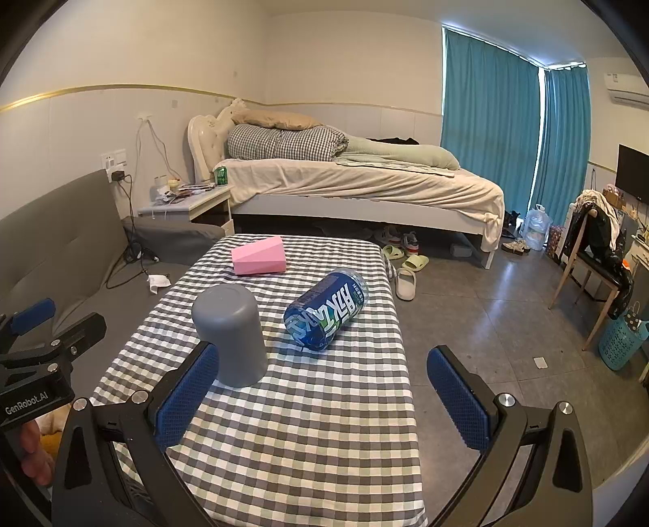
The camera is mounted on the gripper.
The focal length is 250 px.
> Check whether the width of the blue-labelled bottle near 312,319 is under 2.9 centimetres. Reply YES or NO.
NO
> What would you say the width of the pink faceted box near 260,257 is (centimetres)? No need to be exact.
Just about 6 centimetres.
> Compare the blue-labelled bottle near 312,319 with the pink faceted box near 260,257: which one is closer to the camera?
The blue-labelled bottle, it seems.
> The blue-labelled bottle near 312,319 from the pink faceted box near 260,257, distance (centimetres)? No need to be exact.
Roughly 20 centimetres in a straight line.
